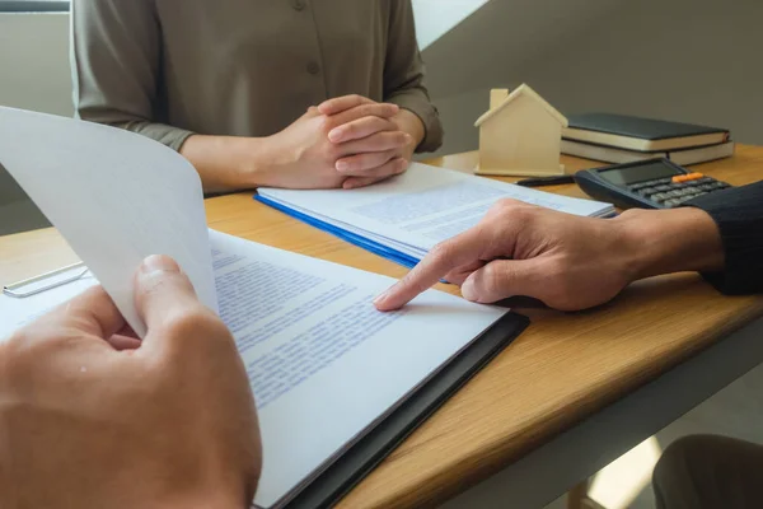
Question: What is the maximum extent of the white paper document located at <419, 206>?
Answer: Approx. 29.3 cm

Question: What's the straight distance from the calculator located at <646, 185> over to the black book located at <640, 132>?
Answer: Approx. 19.9 cm

